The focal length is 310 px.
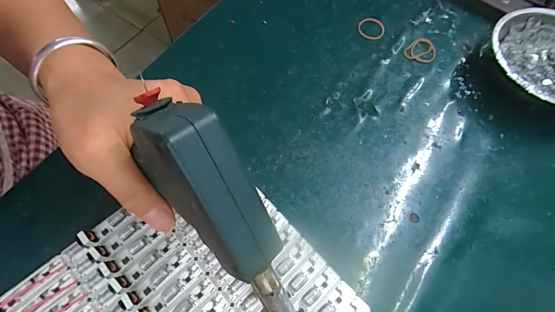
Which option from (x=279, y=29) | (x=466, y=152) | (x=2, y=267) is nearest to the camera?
(x=2, y=267)

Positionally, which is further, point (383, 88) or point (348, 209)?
point (383, 88)

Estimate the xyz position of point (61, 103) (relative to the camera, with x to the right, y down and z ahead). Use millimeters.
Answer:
(-124, -30, 176)

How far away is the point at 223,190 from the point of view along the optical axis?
130mm

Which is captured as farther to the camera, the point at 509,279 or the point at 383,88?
the point at 383,88

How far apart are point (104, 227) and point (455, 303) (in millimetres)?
284

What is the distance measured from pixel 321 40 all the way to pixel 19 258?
34.5 cm

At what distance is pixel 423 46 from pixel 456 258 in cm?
22.9

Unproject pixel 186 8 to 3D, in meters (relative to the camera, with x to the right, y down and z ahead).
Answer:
(-0.266, -0.432, 0.898)

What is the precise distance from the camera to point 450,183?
281 millimetres

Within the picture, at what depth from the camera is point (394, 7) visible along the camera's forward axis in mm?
374

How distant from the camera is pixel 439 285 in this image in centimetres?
24.4

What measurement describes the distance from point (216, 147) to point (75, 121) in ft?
0.312

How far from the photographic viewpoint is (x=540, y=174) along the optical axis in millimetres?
289

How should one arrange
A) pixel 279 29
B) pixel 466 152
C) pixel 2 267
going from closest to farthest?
pixel 2 267 → pixel 466 152 → pixel 279 29

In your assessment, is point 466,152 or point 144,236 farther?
point 466,152

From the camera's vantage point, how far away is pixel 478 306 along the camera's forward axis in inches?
9.43

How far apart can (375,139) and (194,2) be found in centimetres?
75.9

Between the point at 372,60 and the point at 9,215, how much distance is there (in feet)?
1.211

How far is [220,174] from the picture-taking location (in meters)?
0.129

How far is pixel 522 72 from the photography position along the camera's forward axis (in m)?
0.332

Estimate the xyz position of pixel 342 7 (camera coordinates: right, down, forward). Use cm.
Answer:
(7.8, -17.9, 37.1)

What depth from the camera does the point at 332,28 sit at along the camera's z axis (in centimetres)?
35.2
